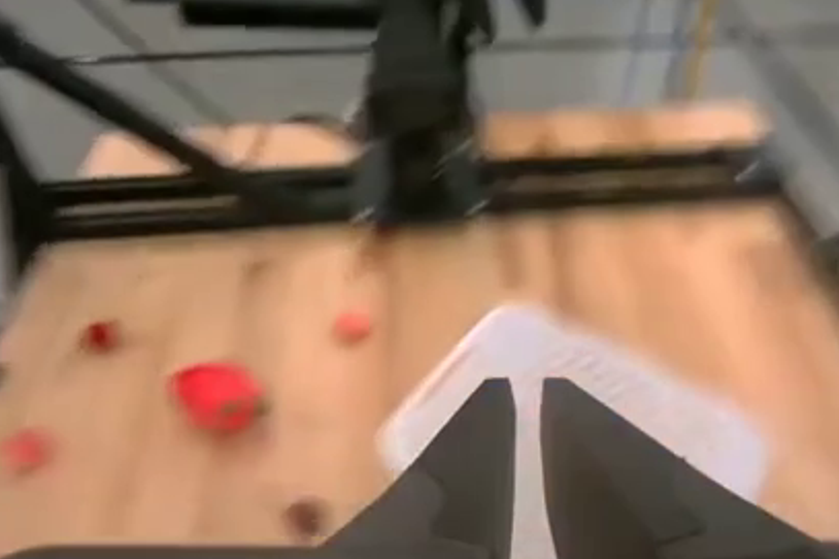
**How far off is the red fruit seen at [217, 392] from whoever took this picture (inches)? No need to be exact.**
18

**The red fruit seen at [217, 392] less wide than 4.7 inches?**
yep

